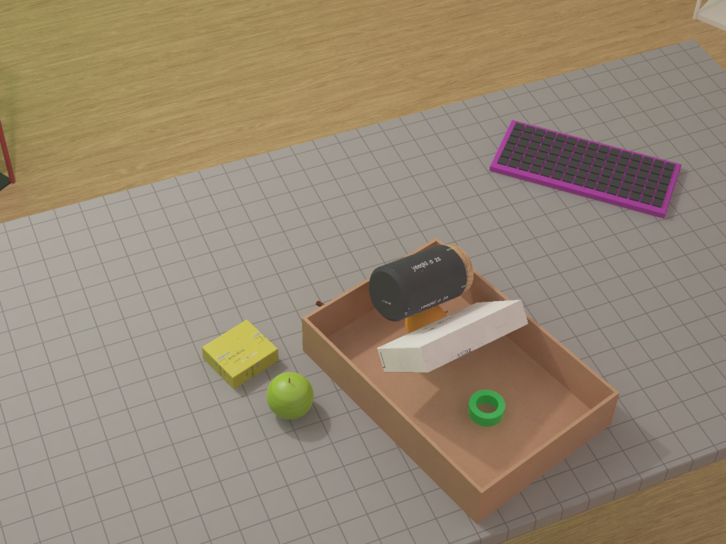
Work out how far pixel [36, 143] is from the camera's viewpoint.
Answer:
10.4 feet
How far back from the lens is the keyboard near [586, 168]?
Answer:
7.1 feet
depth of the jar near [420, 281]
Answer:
5.9 feet
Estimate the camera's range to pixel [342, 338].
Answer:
6.3 feet
